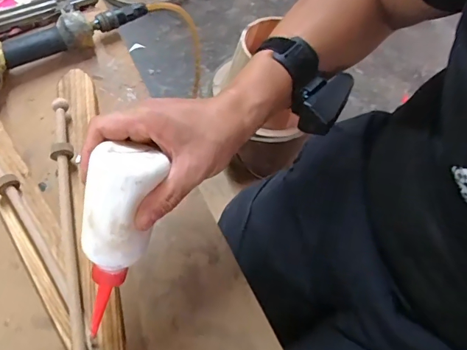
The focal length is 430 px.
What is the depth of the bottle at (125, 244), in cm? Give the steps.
Edges: (148, 145), (91, 338)
True span ≈ 16.6 cm
Span in the image = √((148 - 91)² + (338 - 145)²) = 201 px
Distance from the camera = focal length · true span / span in the image = 430 · 16.6 / 201 = 35.5 cm
